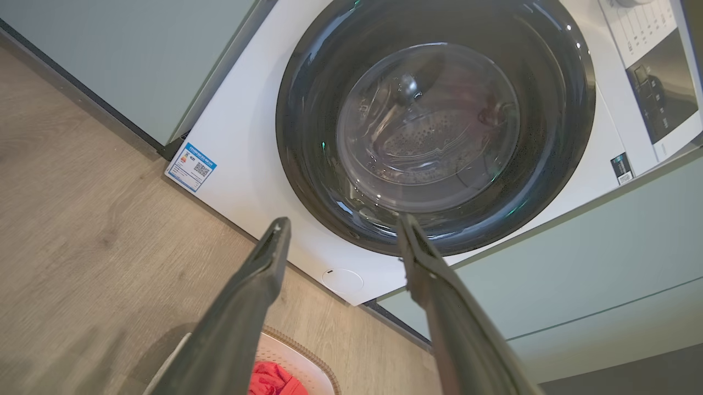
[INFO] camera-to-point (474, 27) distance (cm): 34.5
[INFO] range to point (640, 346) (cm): 84.8
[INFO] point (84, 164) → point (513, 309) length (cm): 110.5
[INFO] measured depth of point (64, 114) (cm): 52.9
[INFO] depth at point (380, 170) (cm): 52.6
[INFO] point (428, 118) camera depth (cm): 46.1
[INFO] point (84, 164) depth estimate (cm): 51.1
